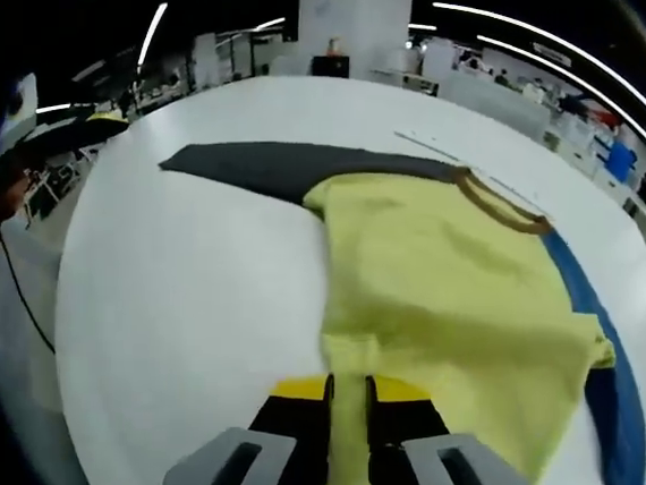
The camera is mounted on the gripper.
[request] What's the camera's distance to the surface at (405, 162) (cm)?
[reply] 27.0 cm
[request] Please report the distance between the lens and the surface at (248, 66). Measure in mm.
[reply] 3838 mm
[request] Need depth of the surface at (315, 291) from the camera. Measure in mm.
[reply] 152 mm
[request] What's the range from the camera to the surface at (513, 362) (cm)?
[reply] 9.8 cm
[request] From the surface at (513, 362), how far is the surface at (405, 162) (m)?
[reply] 0.242 m
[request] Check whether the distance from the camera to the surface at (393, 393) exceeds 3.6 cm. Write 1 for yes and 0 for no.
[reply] 1
